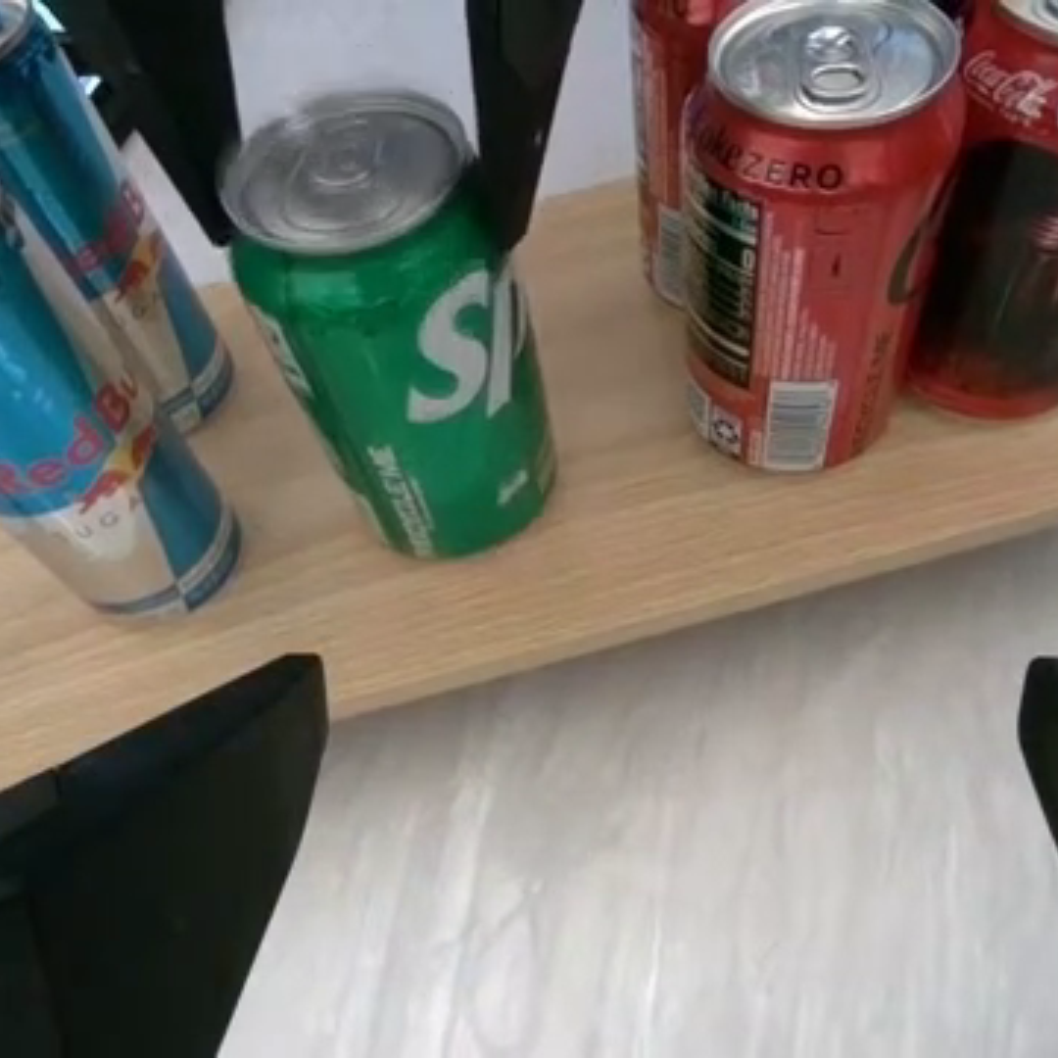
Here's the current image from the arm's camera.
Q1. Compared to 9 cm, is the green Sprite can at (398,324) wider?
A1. no

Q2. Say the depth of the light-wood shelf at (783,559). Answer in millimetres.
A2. 276 mm

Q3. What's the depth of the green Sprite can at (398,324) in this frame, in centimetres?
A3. 20.1 cm

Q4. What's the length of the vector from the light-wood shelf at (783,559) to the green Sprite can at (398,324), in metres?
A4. 0.135 m

